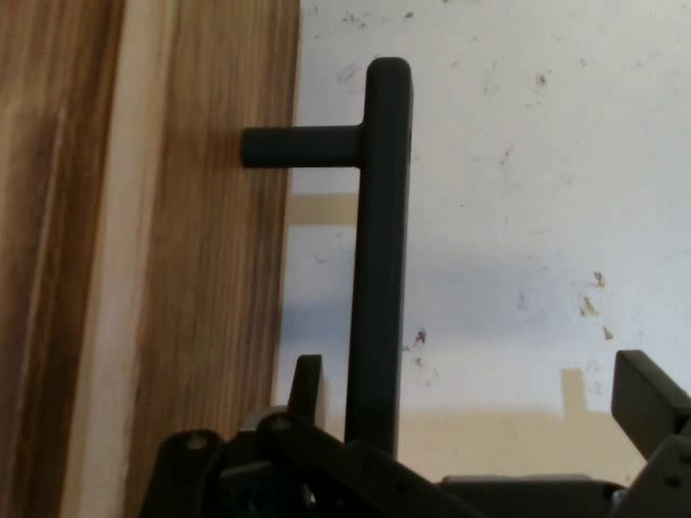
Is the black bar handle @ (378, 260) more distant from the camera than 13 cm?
Yes
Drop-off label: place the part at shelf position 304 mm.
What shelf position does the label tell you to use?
304 mm
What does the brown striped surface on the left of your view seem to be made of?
It seems to be made of wood.
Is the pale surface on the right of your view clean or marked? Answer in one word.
Marked
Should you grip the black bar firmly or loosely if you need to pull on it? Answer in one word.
Firmly
